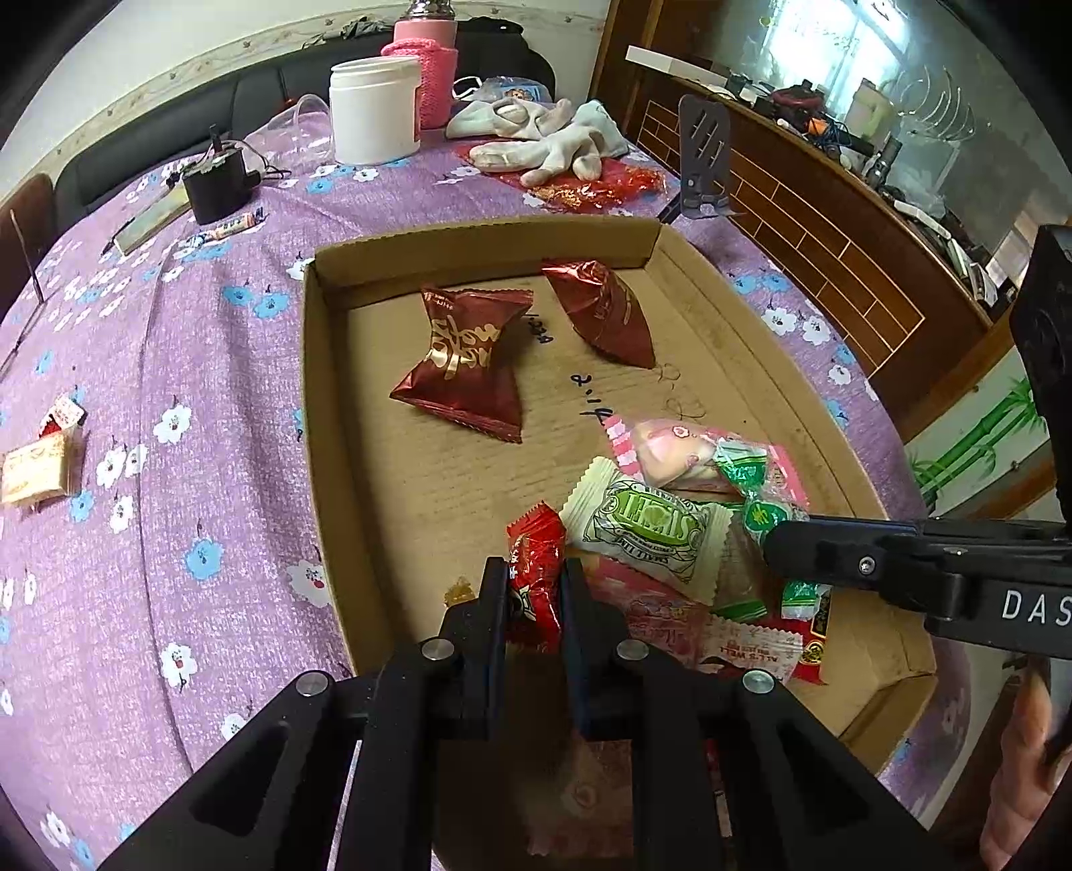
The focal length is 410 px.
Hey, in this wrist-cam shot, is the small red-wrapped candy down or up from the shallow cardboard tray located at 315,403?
down

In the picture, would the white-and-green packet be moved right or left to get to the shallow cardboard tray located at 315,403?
left

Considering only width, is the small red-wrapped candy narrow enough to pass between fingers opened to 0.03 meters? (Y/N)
Y.

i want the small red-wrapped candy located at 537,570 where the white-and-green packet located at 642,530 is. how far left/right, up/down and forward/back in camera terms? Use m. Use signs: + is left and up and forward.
-0.032, +0.009, +0.010

